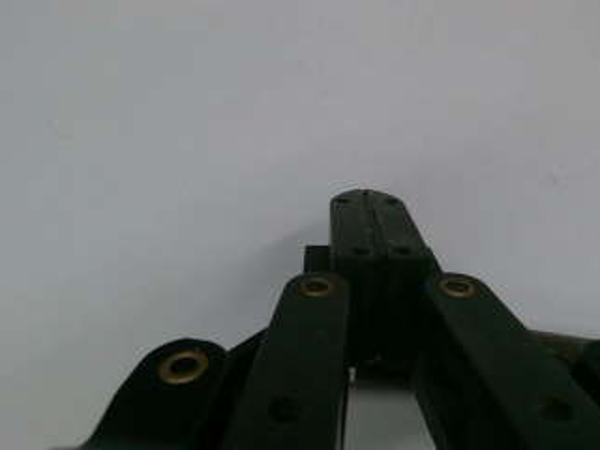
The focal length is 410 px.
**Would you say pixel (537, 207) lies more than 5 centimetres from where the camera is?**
Yes.

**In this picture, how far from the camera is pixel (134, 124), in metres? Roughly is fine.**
Approx. 0.16 metres.

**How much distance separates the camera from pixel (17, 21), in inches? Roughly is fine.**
Approx. 8 inches.

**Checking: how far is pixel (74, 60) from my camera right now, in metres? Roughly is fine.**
Approx. 0.18 metres.

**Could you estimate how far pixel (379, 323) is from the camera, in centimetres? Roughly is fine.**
Approx. 8 centimetres.

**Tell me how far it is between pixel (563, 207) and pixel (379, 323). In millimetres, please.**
Approx. 80 millimetres.

